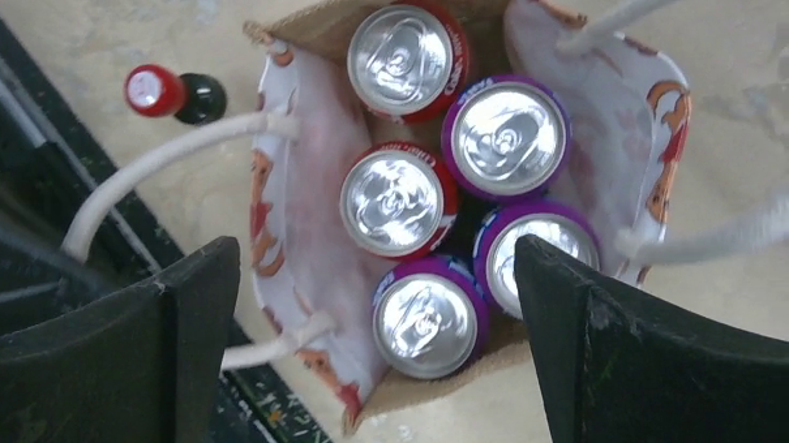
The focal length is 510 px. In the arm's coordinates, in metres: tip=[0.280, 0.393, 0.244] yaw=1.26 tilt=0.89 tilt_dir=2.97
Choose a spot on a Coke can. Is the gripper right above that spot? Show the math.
Coke can: pixel (411, 55)
Spot straight below the gripper: (418, 216)
Error right in the image ≈ -0.003 m
Error up in the image ≈ 0.080 m
Image right, in the arm's axes = (cos(yaw), sin(yaw)) = (cos(1.26), sin(1.26)) = (0.306, 0.952)
Image up, in the arm's axes = (-sin(yaw), cos(yaw)) = (-0.952, 0.306)
Move = error right × image right + error up × image up = -0.003 × (0.306, 0.952) + 0.080 × (-0.952, 0.306) = (-0.077, 0.022) m
New position = tip + move = (0.280, 0.393) + (-0.077, 0.022) = (0.203, 0.415) m
Length of the move = √((-0.077)² + 0.022²) = 0.080 m
Lined up (within 0.02 m)? 0.080 ≥ 0.02, so no
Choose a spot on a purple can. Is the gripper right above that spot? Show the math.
Purple can: pixel (506, 130)
Spot straight below the gripper: (418, 216)
Error right in the image ≈ 0.043 m
Error up in the image ≈ 0.041 m
Image right, in the arm's axes = (cos(yaw), sin(yaw)) = (cos(1.26), sin(1.26)) = (0.306, 0.952)
Image up, in the arm's axes = (-sin(yaw), cos(yaw)) = (-0.952, 0.306)
Move = error right × image right + error up × image up = 0.043 × (0.306, 0.952) + 0.041 × (-0.952, 0.306) = (-0.026, 0.053) m
New position = tip + move = (0.280, 0.393) + (-0.026, 0.053) = (0.254, 0.446) m
Length of the move = √((-0.026)² + 0.053²) = 0.059 m
Lined up (within 0.02 m)? 0.059 ≥ 0.02, so no
